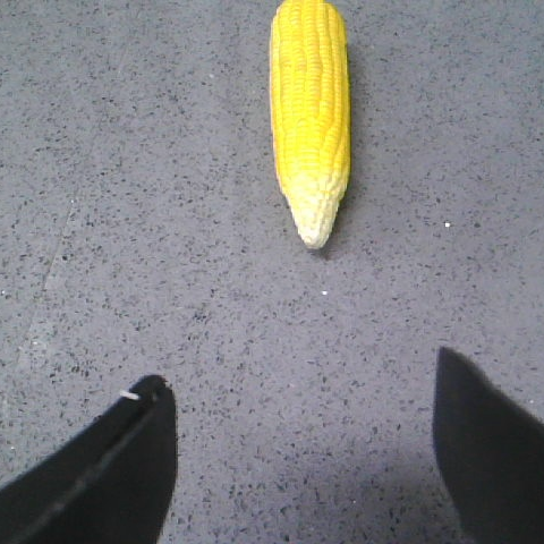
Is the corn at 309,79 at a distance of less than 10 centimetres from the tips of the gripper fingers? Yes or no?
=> no
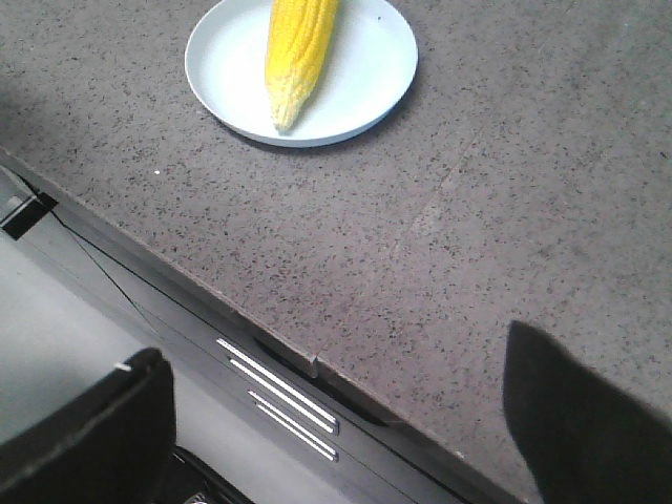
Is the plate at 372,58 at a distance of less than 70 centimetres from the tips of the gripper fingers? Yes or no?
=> yes
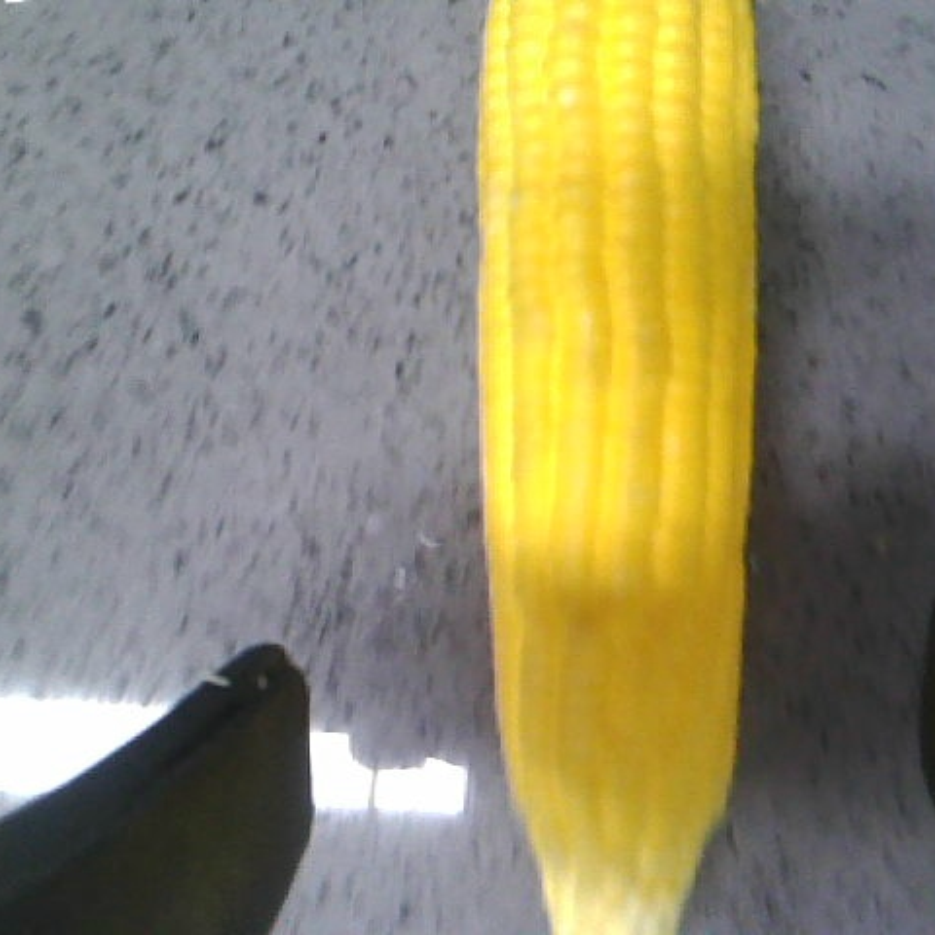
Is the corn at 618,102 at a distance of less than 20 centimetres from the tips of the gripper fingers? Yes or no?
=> yes
